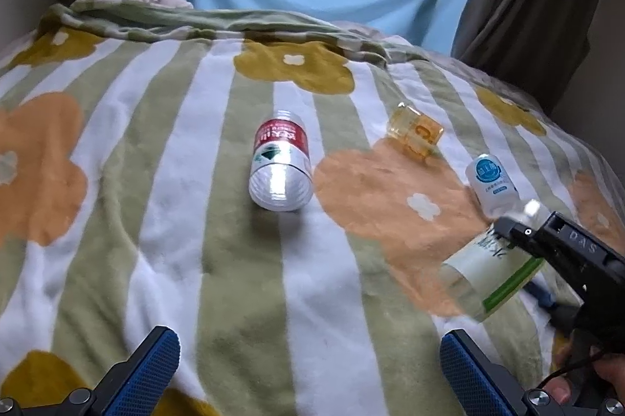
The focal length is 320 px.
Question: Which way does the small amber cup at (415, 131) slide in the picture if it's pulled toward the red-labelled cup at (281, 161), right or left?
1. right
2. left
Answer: 2

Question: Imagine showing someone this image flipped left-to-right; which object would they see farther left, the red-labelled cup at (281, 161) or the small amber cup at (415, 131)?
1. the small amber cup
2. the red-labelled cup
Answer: 1

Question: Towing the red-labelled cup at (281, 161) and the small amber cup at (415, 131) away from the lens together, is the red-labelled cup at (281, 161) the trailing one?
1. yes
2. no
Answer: 1

